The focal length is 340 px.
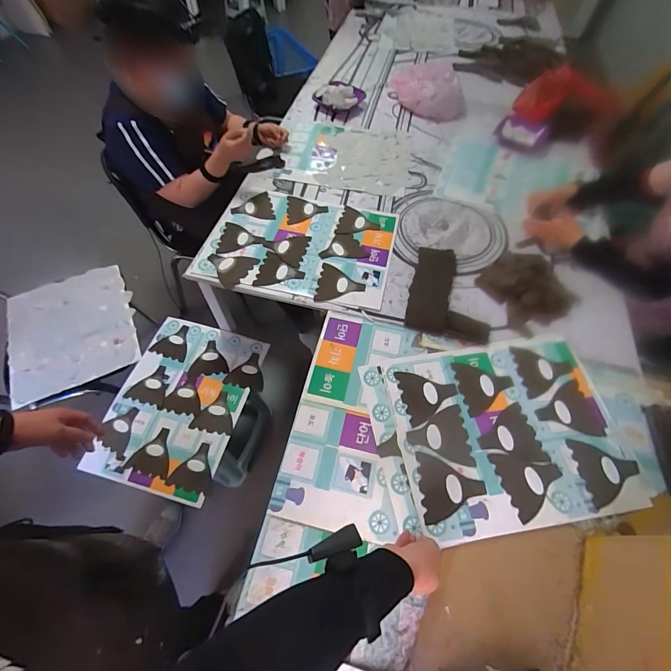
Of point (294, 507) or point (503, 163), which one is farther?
point (503, 163)

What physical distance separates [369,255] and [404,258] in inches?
4.06

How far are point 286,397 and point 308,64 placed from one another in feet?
7.41

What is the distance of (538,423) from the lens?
715 mm

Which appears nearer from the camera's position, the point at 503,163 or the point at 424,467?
the point at 424,467

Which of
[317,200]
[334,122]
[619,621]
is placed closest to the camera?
[619,621]

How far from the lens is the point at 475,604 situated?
1.828ft

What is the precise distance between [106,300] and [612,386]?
1534mm

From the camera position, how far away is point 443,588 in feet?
1.86

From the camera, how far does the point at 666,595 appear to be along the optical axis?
1.457ft

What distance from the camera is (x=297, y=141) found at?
130.1 cm

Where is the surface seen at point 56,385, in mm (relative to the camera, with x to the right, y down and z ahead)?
(-862, 155, 1056)

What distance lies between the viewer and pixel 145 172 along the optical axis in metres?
1.13

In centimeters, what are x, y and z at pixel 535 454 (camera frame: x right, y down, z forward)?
(39.8, 23.7, 68.1)

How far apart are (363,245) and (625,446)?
76.1 cm

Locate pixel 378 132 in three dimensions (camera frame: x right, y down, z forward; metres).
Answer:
(0.167, -0.795, 1.337)

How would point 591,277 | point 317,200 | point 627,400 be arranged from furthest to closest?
1. point 317,200
2. point 591,277
3. point 627,400

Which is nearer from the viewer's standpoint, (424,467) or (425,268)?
(424,467)

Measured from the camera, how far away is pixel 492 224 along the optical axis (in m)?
1.06

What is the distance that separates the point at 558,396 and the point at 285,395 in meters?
1.07

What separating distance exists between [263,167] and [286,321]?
61.2 cm

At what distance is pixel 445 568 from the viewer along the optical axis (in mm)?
581

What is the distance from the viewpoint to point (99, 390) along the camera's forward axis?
1100 mm
